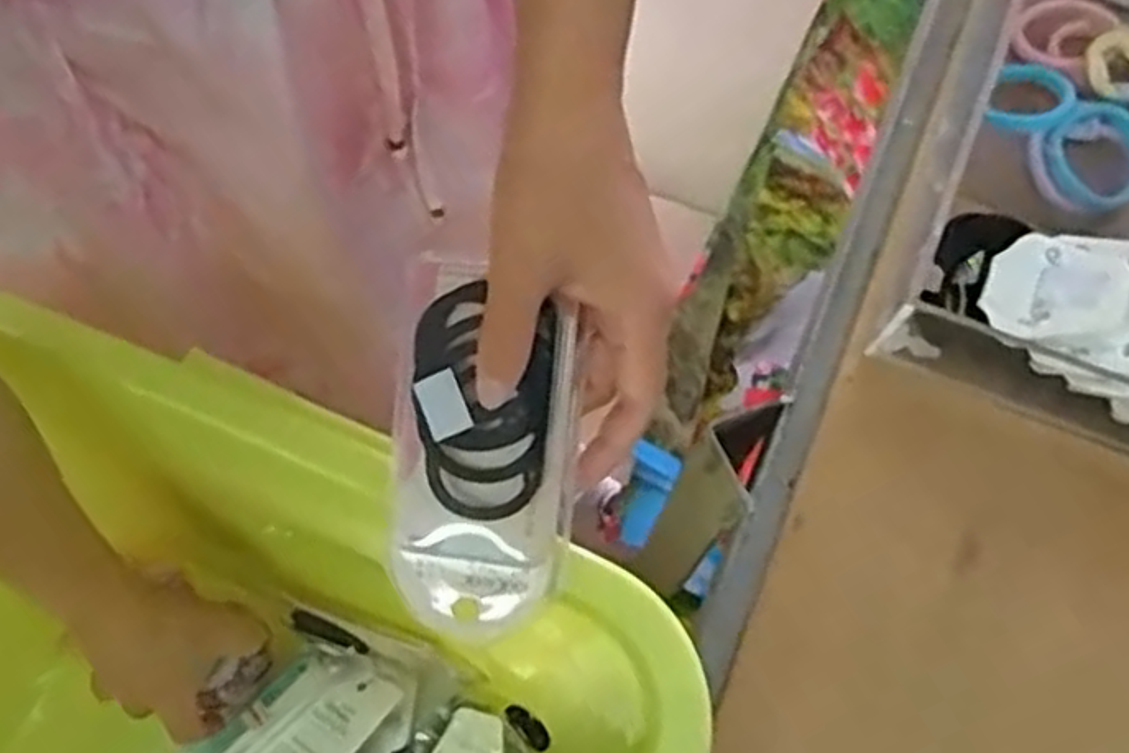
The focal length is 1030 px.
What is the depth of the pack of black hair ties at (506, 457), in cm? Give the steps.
Edge pixels: (475, 267), (444, 634)
Real size ≈ 13.9 cm
Size in pixels = √((475 - 444)² + (634 - 267)²) = 368 px
Depth = focal length × real size / size in pixels = 1030 × 13.9 / 368 = 38.9 cm
